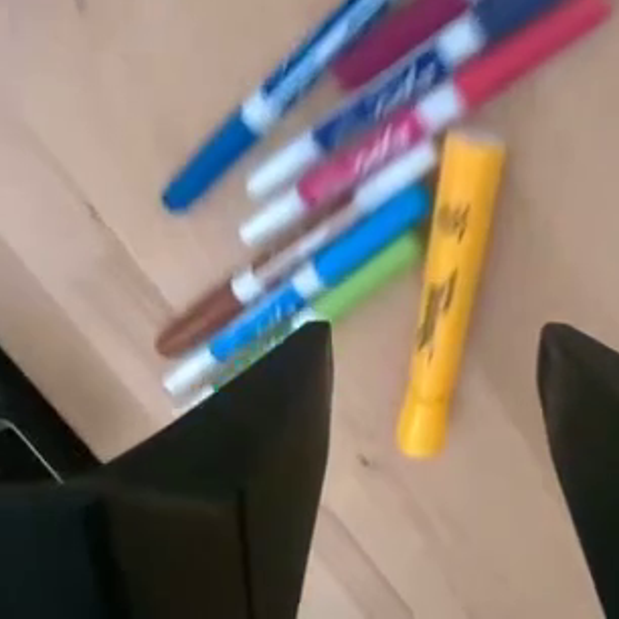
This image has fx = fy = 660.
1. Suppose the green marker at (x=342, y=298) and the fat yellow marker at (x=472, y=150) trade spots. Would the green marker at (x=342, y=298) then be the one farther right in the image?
yes
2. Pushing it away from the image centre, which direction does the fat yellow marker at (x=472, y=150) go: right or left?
right
